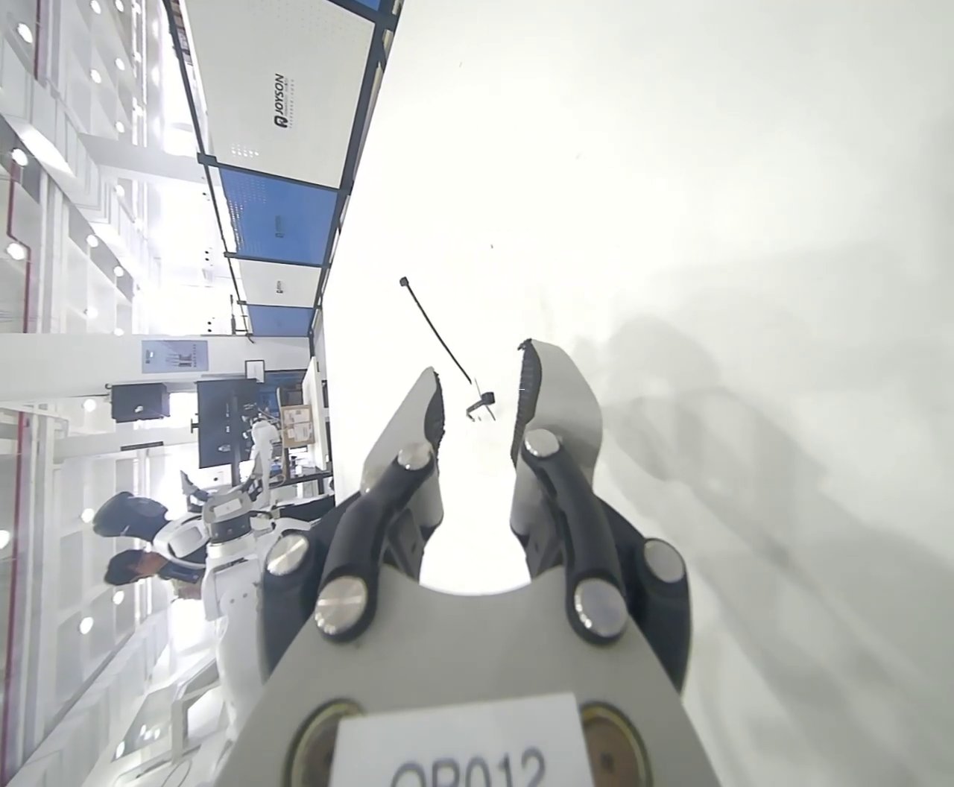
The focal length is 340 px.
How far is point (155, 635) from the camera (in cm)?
342.3
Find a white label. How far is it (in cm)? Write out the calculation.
Position in the image: (528, 741)
Opposite edges: (337, 740), (583, 740)
Apparent size = 583 - 337 = 246 px
Actual size ≈ 3.2 cm
Depth = focal length · actual size / apparent size = 340 · 3.2 / 246 = 4.4 cm
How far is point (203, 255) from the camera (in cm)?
403.7
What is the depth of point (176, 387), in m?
3.47
